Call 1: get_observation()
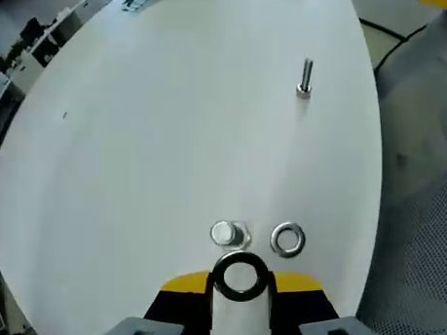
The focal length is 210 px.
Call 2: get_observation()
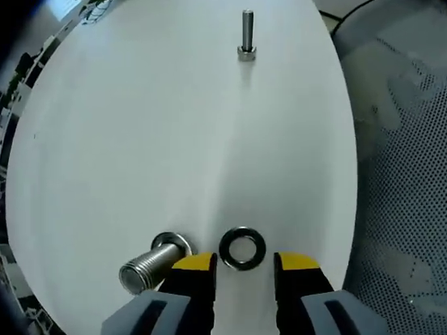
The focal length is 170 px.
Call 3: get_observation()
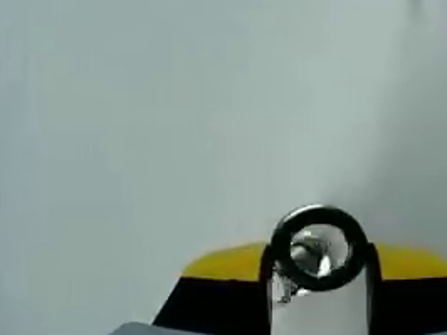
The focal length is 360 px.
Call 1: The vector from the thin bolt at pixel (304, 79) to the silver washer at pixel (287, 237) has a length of 19 centimetres.
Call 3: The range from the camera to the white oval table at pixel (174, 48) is 25 centimetres.
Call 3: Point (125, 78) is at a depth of 27 centimetres.
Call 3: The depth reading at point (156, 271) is 25 centimetres.
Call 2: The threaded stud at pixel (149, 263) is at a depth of 8 centimetres.
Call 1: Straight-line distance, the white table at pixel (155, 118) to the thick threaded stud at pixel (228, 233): 22 centimetres.
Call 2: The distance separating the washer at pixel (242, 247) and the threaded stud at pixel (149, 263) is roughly 8 centimetres.
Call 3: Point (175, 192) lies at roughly 24 centimetres from the camera.
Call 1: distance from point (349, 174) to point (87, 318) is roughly 41 centimetres
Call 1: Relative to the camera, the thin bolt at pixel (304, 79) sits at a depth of 23 centimetres.
